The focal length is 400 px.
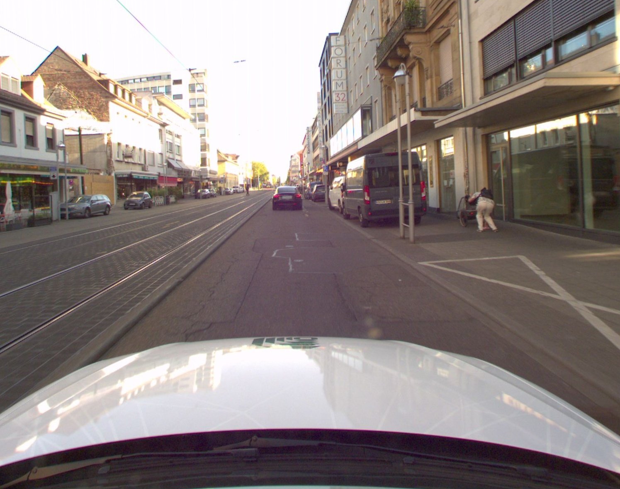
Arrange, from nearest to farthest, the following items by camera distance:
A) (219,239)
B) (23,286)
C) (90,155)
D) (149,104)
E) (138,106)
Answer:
(23,286) < (219,239) < (90,155) < (138,106) < (149,104)

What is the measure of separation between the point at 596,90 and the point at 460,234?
4254 millimetres

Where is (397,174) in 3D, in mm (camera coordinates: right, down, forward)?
(2775, -2285, 13058)

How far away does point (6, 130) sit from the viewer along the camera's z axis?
22332 millimetres

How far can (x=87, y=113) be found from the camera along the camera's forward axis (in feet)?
117

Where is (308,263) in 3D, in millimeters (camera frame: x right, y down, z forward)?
(-67, 322, 7943)

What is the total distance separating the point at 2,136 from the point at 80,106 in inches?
613

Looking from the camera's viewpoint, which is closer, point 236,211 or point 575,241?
point 575,241

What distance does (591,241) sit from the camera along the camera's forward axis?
9.02m

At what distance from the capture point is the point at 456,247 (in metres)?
9.15

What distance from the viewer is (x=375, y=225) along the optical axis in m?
14.2

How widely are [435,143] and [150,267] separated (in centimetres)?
1340

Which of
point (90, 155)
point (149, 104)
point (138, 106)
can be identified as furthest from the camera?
point (149, 104)

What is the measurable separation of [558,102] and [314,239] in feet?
22.1

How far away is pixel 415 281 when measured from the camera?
21.5 ft

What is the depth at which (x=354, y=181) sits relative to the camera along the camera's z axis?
47.7 ft

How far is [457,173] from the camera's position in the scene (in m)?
15.2

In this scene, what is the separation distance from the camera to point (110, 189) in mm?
36228

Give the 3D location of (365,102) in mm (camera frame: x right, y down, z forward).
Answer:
(4141, -10701, 29709)

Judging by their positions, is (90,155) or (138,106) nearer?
(90,155)

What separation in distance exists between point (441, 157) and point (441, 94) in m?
2.65

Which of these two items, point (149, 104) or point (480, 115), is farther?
point (149, 104)

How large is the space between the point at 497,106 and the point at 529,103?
674mm
